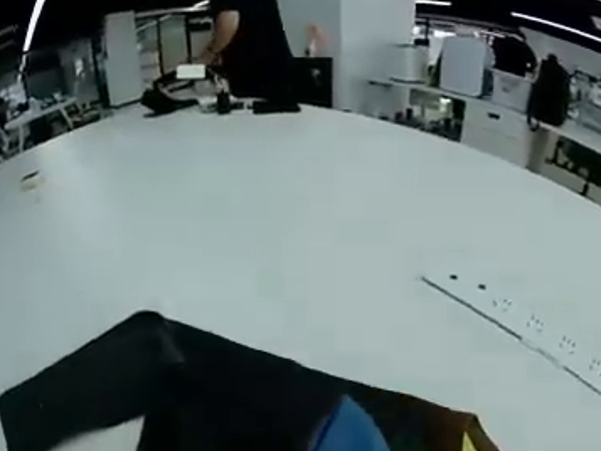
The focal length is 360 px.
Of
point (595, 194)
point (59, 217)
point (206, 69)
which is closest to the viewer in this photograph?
point (59, 217)

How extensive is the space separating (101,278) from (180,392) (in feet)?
0.677

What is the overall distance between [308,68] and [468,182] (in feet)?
7.086

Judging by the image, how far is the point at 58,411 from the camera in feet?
0.695

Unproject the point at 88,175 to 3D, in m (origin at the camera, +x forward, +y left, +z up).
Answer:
(0.711, 0.477, 0.138)

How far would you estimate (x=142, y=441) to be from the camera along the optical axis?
7.74 inches

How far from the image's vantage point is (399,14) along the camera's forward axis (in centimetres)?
262.9

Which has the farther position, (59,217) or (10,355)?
(59,217)

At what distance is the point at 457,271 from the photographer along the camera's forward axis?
0.375 metres

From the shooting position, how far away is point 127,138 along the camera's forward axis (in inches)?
38.31

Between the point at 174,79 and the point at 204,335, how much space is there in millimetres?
1236

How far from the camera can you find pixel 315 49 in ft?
8.259

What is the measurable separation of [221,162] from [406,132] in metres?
0.522

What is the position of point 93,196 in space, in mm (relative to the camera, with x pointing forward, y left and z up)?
(594, 385, 74)

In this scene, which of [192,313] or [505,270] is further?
[505,270]

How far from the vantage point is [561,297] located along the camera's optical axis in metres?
0.338

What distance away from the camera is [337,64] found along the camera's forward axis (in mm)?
2465

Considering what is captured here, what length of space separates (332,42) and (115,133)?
6.210 feet

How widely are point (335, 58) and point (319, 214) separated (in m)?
2.337

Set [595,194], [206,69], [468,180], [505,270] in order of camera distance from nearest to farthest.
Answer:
[505,270] < [468,180] < [206,69] < [595,194]

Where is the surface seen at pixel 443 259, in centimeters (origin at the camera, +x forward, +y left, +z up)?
(39.5, -16.8, -3.5)

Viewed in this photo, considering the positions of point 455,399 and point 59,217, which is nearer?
point 455,399

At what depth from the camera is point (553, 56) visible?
5.170 feet
